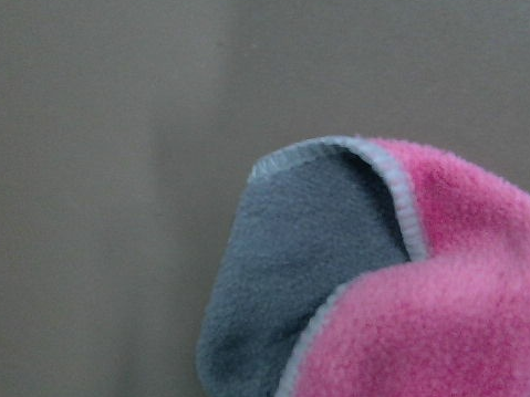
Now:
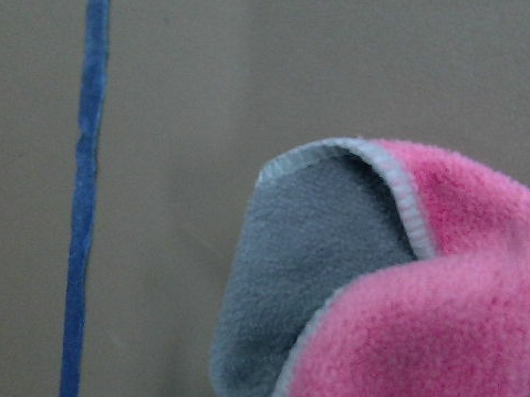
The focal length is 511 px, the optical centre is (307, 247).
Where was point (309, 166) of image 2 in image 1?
moved
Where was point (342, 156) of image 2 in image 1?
moved
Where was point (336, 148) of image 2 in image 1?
moved
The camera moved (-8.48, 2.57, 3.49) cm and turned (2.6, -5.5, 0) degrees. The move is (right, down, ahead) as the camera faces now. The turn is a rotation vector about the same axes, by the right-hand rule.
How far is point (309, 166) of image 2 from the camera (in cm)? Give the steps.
Same point in image 1: it moved, so can't triangulate
Depth by eye ≈ 15.1 cm
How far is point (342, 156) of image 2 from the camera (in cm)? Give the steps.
Same point in image 1: it moved, so can't triangulate
Depth by eye ≈ 14.9 cm
